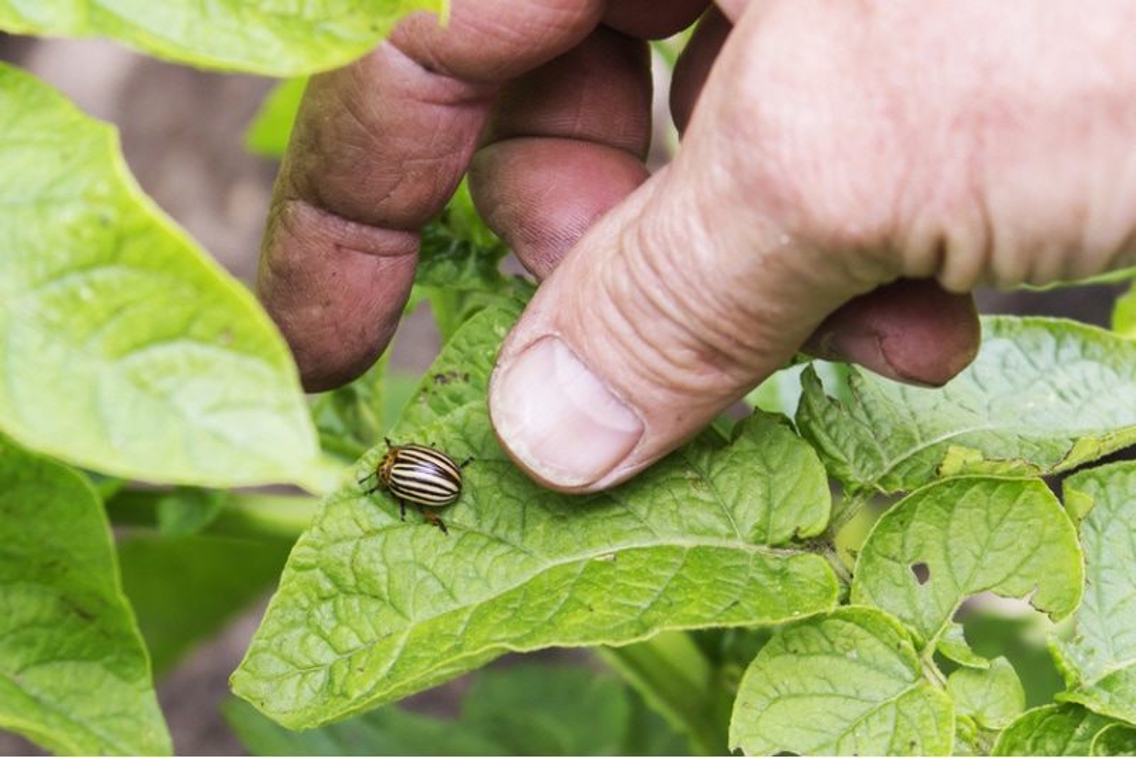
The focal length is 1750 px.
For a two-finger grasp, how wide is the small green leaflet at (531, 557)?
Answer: approx. 38 mm
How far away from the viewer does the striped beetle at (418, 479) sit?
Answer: approx. 196 mm
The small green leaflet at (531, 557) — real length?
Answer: approx. 63 mm
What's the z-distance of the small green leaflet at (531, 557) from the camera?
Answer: approx. 195 mm
